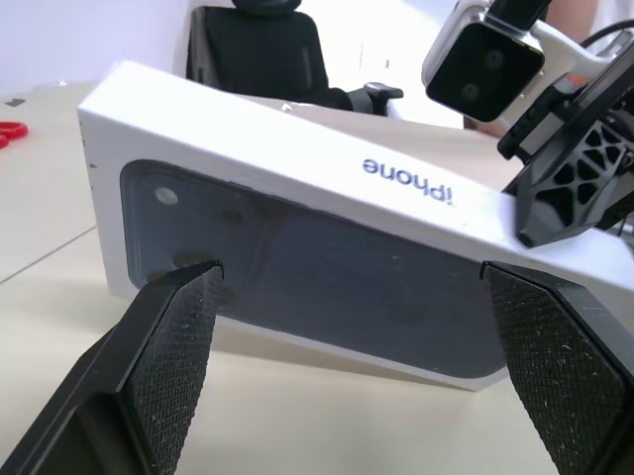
**Question:** Depth order question: does the surface at (443, 49) come after the surface at (362, 308) going away from the camera?
**Answer:** yes

**Question:** What's the z-distance of the surface at (382, 319) from the camera in metres?
**Answer:** 0.150 metres

**Question:** what is distance of the surface at (339, 310) to the camera
Report lengths in metres.
**Answer:** 0.148 metres

**Question:** In this image, is the surface at (489, 202) over 0.06 metres away from the camera?
**Answer:** yes

**Question:** For this image, is the surface at (303, 293) less than 0.3 metres away from the camera?
**Answer:** yes

**Question:** What is the distance between the camera and the surface at (289, 275) in metres?
**Answer:** 0.135 metres

**Question:** Kindly provide the distance between the surface at (382, 319) and the surface at (443, 49). Report lengths in metres.
**Answer:** 0.127 metres

